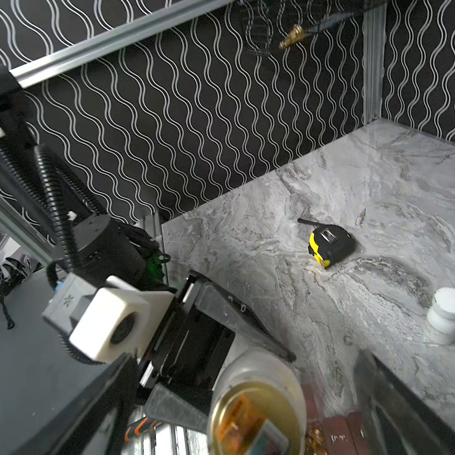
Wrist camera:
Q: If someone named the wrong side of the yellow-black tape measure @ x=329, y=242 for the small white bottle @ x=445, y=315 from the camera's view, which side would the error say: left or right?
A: left
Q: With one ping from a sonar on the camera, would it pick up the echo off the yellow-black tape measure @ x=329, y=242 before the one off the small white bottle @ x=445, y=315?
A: no
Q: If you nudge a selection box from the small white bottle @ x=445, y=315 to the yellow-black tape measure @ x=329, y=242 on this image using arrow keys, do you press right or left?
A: left
